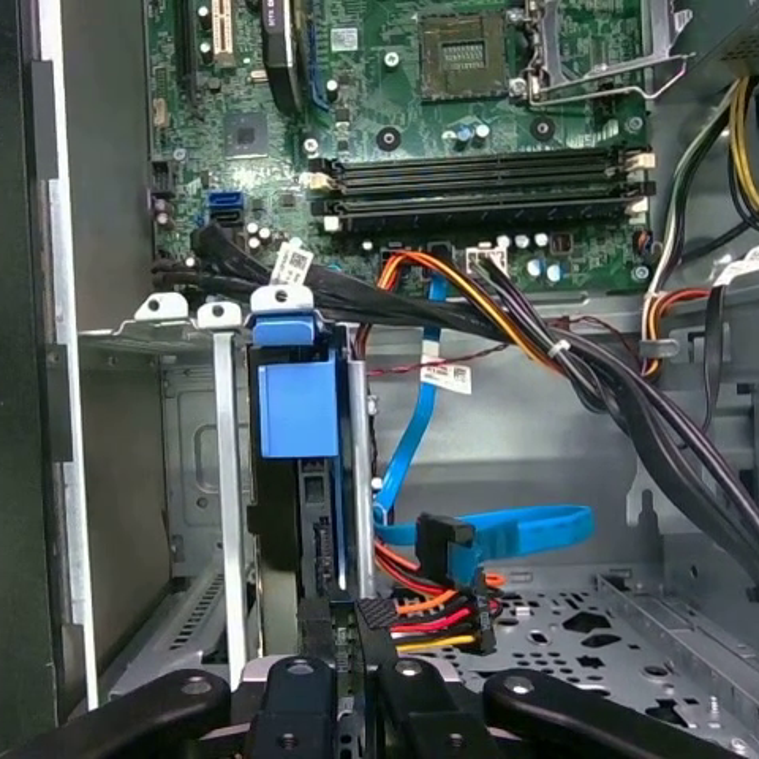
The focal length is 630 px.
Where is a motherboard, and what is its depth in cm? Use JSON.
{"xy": [358, 130], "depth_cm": 31.1}
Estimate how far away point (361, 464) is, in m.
0.185
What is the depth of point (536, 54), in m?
0.301
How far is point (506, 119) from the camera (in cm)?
30.6
